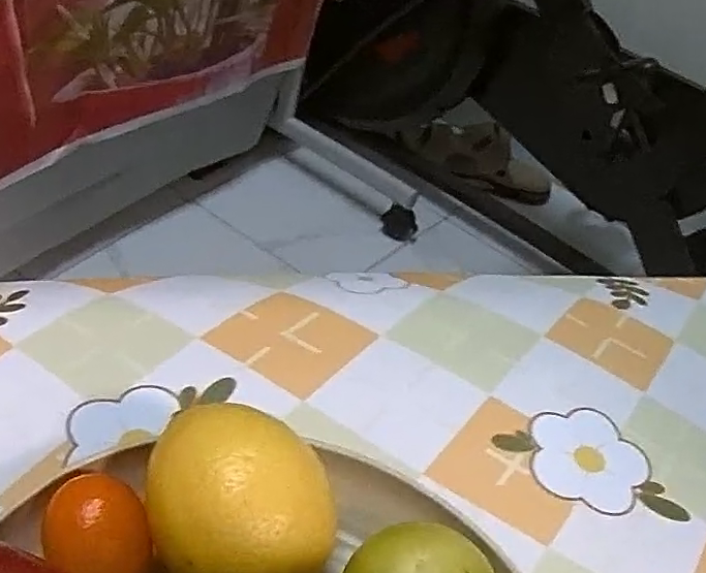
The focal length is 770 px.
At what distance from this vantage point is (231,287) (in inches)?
14.22

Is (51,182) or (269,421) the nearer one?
(269,421)

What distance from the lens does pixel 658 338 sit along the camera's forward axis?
0.378 metres

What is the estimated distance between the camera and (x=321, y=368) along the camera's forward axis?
0.319 m

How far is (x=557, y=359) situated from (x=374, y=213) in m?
0.931

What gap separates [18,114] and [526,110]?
726 millimetres

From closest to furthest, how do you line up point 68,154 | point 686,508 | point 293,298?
point 686,508, point 293,298, point 68,154

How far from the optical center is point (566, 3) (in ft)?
3.316

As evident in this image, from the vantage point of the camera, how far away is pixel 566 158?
1.137 meters

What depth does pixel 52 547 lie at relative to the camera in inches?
8.04

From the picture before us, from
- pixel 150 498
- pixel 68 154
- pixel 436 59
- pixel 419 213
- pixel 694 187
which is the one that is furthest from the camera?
pixel 419 213

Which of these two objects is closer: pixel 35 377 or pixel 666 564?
pixel 666 564

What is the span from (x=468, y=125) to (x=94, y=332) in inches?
42.97

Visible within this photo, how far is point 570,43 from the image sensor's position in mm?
998

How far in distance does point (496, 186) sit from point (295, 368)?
108.8cm

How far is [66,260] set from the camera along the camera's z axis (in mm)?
1067

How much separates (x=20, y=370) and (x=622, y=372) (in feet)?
0.886

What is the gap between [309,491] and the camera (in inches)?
8.34

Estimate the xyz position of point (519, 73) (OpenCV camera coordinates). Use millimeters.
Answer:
(236, -329, 1127)

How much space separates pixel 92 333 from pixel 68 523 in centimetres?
12.2

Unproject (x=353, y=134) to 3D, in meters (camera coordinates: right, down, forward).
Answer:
(-0.007, -0.263, 1.327)

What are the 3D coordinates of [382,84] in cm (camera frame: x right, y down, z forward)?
(3.8, -33.4, 124.7)

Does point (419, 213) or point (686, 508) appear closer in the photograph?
point (686, 508)
